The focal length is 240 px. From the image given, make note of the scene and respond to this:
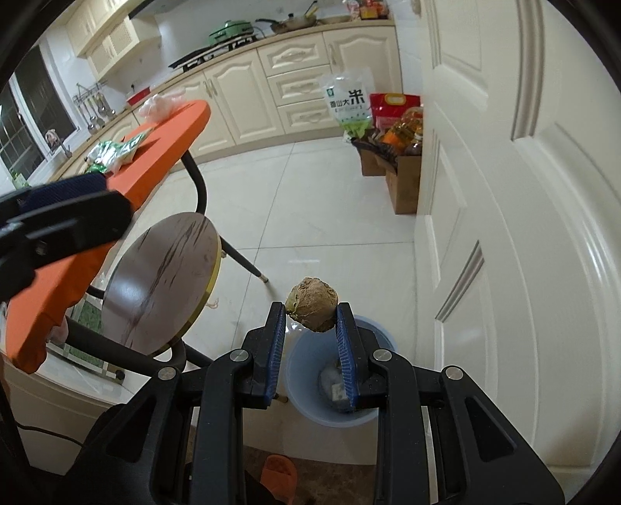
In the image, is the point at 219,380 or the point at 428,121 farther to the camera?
the point at 428,121

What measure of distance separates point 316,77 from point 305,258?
108.5 cm

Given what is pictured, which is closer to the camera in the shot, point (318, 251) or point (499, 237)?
point (499, 237)

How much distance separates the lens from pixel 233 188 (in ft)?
4.590

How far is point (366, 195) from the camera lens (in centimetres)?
110.5

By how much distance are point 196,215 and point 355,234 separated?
0.650 metres

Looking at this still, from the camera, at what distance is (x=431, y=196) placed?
560mm

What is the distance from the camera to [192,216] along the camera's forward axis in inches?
20.43

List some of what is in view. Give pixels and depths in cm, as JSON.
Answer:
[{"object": "round brown stool", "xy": [163, 272], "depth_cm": 42.7}, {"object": "white door", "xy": [505, 233], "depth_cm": 17.3}, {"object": "blue bin", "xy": [303, 392], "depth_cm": 48.1}]

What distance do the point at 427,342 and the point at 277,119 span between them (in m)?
1.536

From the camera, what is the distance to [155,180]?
168mm

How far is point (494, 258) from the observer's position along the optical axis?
20.0cm

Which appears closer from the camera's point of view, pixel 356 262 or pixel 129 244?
pixel 356 262

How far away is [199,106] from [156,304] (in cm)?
35.0

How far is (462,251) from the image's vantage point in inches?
12.61

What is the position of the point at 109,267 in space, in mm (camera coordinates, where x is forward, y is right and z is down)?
(1297, -1448, 135)

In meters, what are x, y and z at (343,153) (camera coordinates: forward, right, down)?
(1.368, 0.208, -0.577)

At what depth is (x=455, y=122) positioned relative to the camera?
0.920 feet
